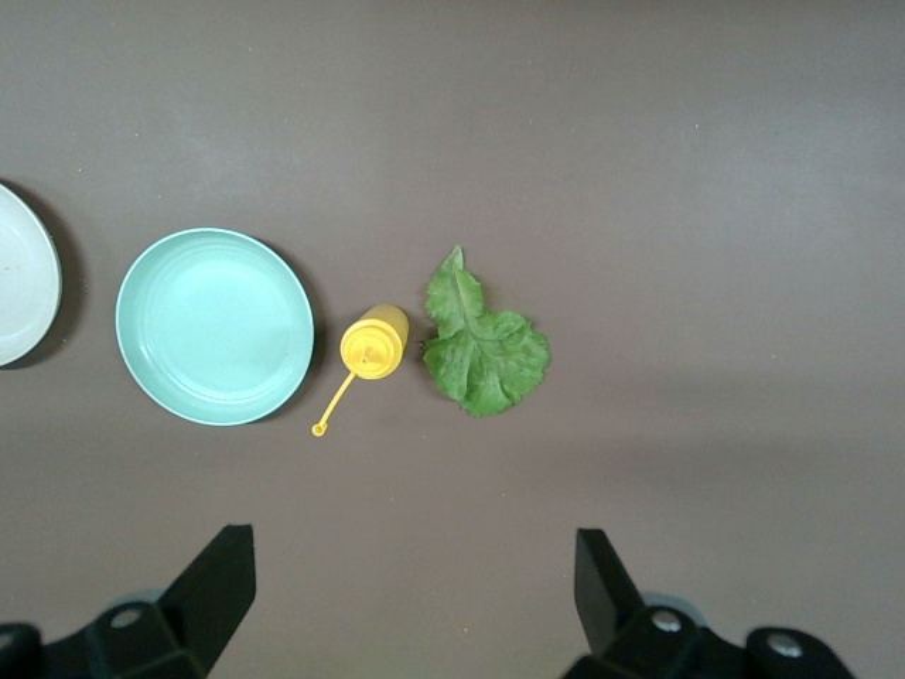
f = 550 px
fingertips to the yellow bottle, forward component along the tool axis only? Approx. 251 millimetres.
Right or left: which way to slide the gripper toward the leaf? The leaf? right.
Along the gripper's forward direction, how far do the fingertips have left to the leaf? 391 millimetres along the approach axis.
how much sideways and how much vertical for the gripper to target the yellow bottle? Jog 49 millimetres left and 28 millimetres up.
